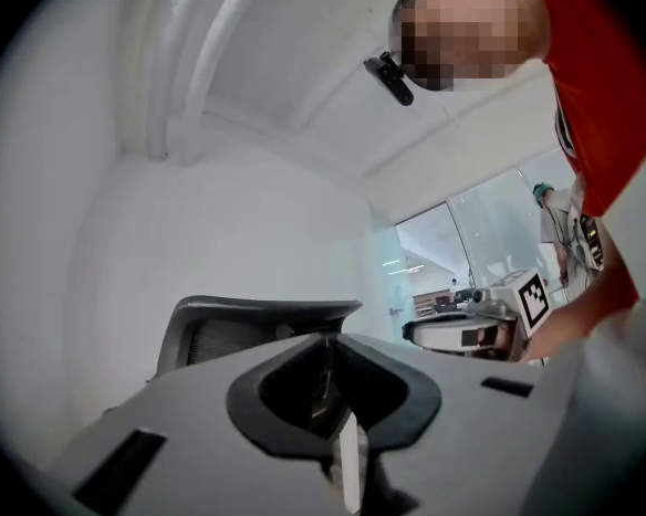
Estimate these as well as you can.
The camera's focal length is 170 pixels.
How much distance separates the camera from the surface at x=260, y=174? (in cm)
About 141 centimetres.
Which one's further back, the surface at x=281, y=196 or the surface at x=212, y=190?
The surface at x=281, y=196.
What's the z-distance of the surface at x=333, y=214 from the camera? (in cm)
That's 182 centimetres.
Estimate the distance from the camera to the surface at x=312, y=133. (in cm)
The surface at x=312, y=133 sits about 222 centimetres away.
